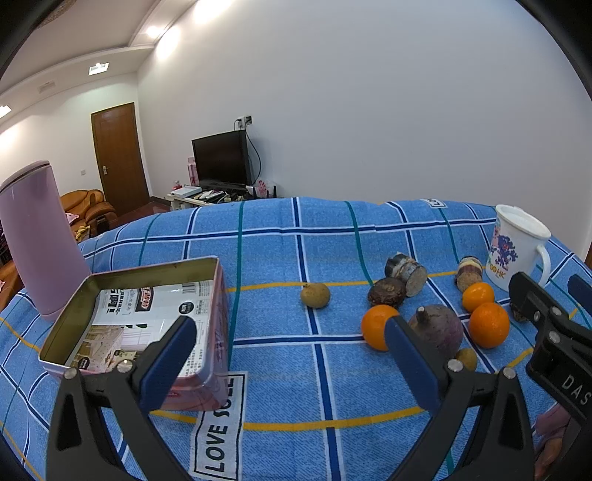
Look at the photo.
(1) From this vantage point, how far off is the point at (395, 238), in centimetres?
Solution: Roughly 28 cm.
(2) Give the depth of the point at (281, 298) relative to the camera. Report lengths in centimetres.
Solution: Roughly 24 cm.
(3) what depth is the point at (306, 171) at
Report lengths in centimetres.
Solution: Roughly 143 cm.
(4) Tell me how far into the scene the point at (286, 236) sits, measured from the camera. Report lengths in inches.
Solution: Roughly 12 in.
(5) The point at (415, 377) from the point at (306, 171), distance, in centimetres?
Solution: Roughly 149 cm.
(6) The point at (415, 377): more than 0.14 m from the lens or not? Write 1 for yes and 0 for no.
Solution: 0
